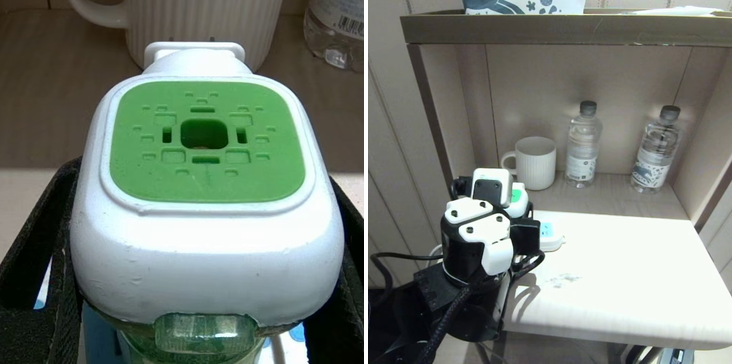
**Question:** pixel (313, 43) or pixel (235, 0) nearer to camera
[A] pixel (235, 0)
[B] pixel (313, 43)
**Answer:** [A] pixel (235, 0)

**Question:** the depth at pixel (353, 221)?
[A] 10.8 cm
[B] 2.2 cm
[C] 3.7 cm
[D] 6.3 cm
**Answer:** [A] 10.8 cm

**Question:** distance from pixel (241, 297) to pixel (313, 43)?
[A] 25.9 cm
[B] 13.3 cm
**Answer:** [A] 25.9 cm

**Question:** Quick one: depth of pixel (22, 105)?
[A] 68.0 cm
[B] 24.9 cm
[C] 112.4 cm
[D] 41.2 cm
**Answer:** [B] 24.9 cm

